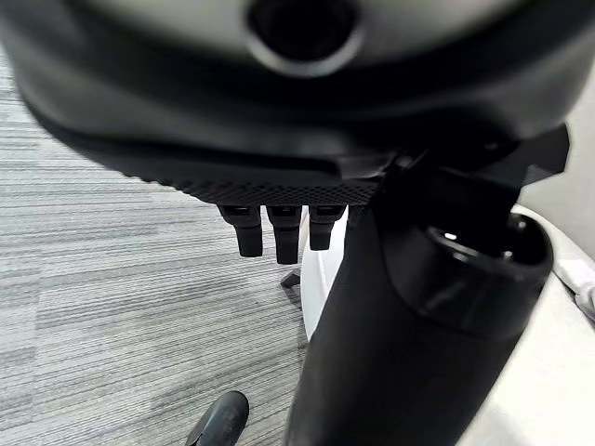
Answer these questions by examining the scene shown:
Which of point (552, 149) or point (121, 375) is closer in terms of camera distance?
point (552, 149)

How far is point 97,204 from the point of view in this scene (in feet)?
2.057

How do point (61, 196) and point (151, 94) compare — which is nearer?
point (151, 94)

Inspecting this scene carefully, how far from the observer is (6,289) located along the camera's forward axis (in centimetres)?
48.9

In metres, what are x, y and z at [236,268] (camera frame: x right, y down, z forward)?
(-0.170, 0.080, 0.644)

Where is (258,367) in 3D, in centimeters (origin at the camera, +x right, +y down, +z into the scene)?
(-10.1, 25.9, 54.8)

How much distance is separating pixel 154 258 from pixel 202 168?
620 mm

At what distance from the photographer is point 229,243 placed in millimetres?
676

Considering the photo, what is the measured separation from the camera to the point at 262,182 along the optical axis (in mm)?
74

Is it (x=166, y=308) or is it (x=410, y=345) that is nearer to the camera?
(x=410, y=345)

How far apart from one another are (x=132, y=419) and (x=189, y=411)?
0.280 feet

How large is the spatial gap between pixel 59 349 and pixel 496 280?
64.7cm

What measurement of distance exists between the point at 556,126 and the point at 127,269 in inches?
26.41

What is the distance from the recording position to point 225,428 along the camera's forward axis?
0.472 metres

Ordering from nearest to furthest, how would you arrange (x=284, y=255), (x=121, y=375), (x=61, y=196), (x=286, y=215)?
(x=286, y=215) < (x=284, y=255) < (x=121, y=375) < (x=61, y=196)

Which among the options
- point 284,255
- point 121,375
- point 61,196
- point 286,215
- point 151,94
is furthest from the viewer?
point 61,196

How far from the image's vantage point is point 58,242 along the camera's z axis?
0.561 metres

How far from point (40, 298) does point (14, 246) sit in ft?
0.413

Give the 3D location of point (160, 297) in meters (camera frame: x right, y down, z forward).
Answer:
(-0.299, 0.127, 0.561)

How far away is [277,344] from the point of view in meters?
0.583

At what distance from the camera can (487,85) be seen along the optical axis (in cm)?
4.8

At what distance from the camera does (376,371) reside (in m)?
0.067

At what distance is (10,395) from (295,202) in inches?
24.42
